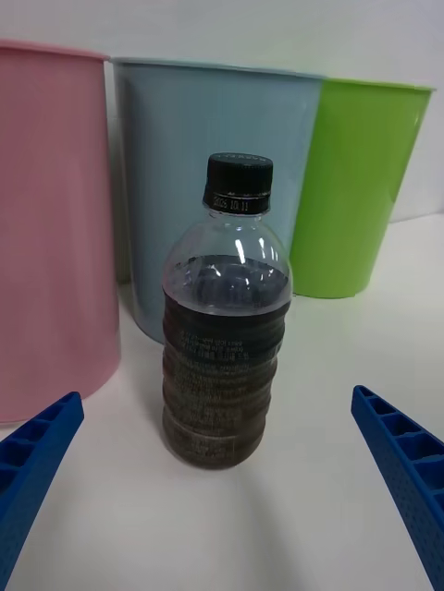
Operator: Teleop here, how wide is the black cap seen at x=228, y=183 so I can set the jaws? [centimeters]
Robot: 2.8 centimeters
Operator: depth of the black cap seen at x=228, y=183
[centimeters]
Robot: 15.3 centimeters
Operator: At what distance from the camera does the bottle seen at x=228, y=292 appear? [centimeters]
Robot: 16.6 centimeters
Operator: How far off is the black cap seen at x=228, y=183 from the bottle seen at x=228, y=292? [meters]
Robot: 0.048 meters
